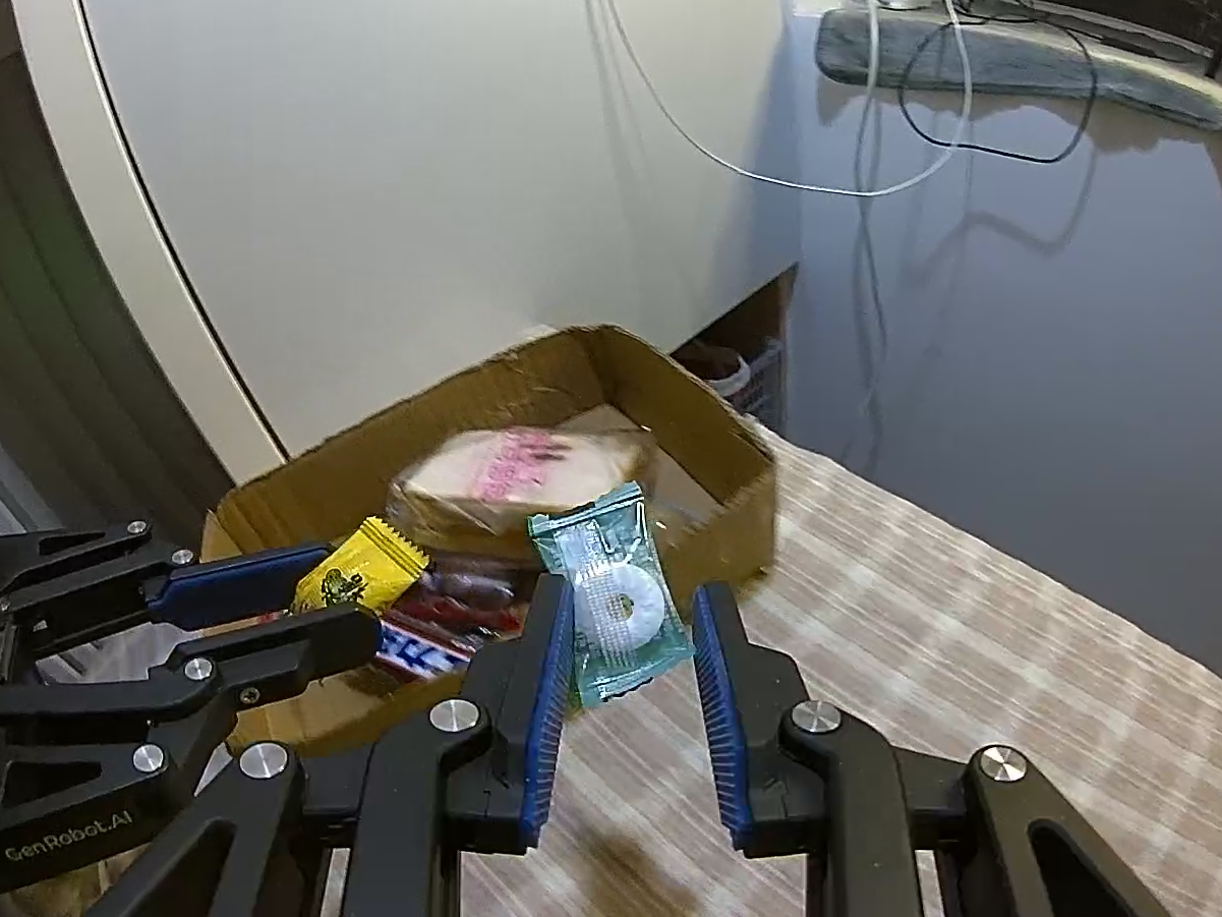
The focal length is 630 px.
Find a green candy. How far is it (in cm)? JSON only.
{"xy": [618, 606], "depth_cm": 12.2}
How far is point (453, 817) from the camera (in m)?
0.064
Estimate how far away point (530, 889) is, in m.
0.191
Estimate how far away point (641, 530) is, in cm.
13.0
